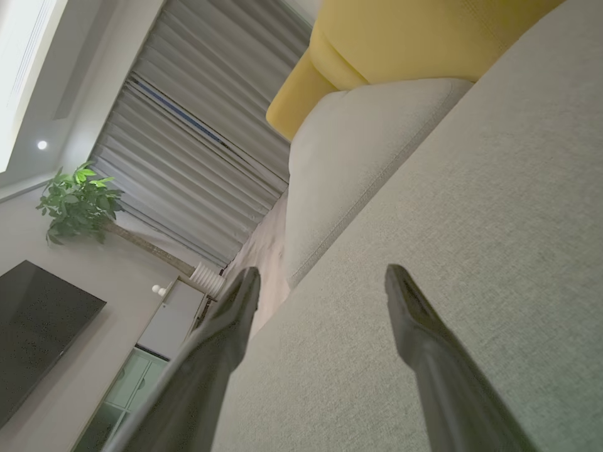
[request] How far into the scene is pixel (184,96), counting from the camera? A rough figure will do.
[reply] around 12 ft
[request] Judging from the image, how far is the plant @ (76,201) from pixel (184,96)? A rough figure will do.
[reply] around 5 ft
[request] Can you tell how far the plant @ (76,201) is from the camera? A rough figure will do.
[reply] around 10 ft
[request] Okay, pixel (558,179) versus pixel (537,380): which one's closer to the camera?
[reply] pixel (537,380)
